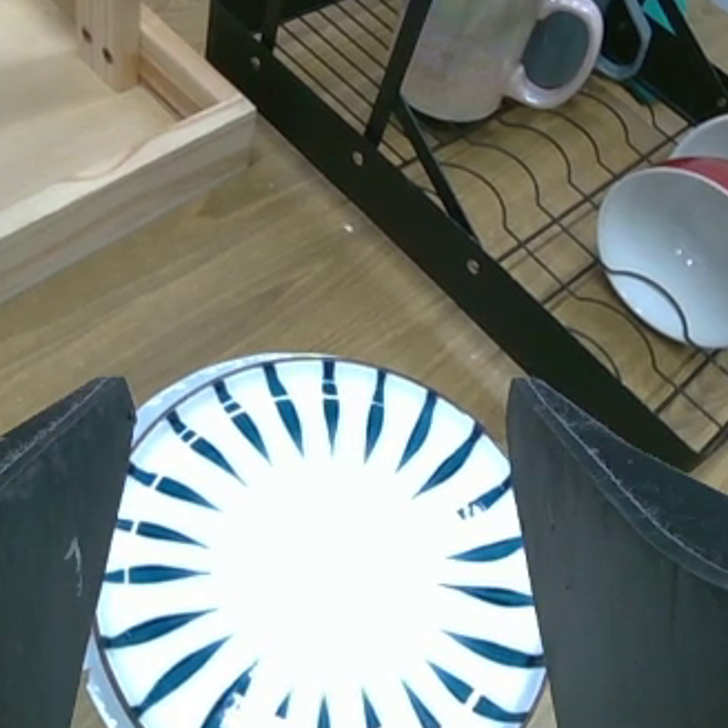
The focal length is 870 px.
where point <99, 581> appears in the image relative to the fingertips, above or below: Below.
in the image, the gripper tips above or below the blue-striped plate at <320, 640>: Above.
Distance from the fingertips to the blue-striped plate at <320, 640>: 250 millimeters.
